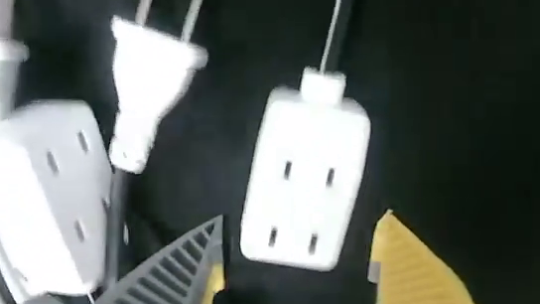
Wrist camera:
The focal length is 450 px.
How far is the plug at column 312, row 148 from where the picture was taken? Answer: approximately 11.7 cm
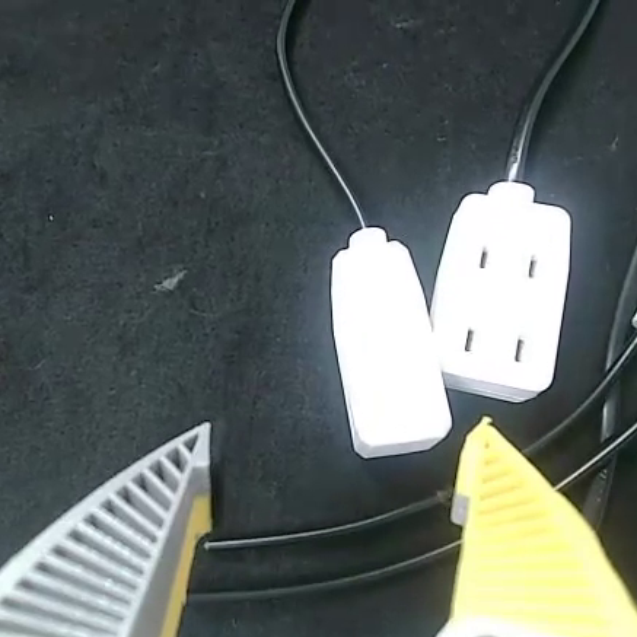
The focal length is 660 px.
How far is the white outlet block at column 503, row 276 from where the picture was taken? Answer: approximately 15.7 cm
